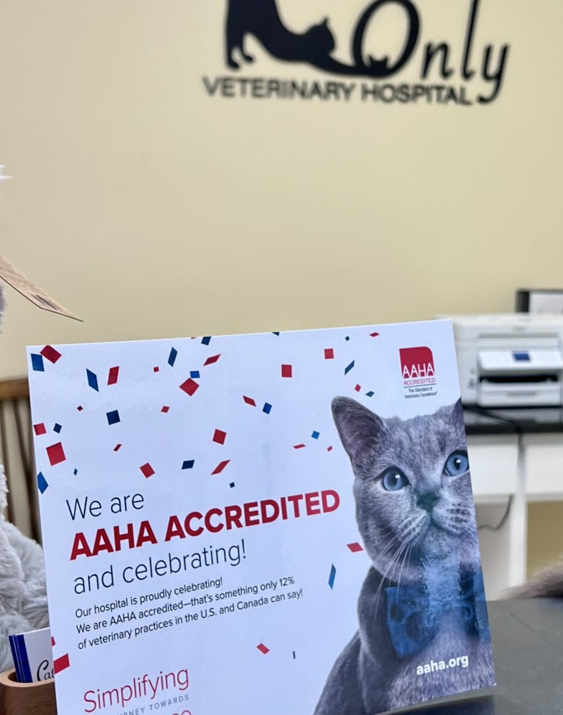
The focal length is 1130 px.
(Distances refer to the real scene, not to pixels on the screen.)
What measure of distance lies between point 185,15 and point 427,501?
2.78 metres

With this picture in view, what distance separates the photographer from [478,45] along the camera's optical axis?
3446 millimetres

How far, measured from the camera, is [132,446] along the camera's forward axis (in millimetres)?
695

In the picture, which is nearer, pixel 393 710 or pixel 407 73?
pixel 393 710

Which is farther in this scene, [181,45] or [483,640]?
[181,45]

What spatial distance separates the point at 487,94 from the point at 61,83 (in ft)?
4.21

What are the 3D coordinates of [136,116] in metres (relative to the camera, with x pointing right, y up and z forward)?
(-0.42, 0.70, 3.32)

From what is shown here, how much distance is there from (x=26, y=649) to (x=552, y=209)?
307 centimetres

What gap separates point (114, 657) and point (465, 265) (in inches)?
117

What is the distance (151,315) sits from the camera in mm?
3411

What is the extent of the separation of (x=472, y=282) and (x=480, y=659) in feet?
9.26

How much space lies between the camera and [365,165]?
345cm

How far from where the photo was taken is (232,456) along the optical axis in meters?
0.73

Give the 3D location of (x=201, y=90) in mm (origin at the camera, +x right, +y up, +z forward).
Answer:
(-234, 789, 3337)

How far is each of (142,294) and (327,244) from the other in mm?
575

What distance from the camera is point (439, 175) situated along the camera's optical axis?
3.49 meters

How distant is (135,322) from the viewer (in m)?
3.40

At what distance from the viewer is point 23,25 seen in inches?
127

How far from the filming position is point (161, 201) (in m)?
3.37

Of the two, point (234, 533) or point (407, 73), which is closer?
point (234, 533)

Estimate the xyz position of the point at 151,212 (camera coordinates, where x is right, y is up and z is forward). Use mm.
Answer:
(-378, 430, 3367)
